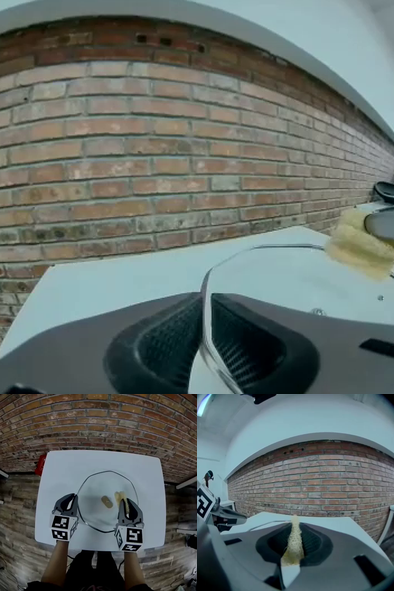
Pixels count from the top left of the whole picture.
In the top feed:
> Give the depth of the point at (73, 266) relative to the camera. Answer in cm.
Around 32.2 cm.
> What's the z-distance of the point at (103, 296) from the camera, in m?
I'd say 0.243 m.
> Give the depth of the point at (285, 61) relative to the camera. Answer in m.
It's 0.586 m away.
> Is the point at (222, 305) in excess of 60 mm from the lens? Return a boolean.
true
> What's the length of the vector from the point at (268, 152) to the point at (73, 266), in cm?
I get 70.8 cm.
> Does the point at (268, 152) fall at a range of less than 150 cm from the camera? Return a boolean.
true
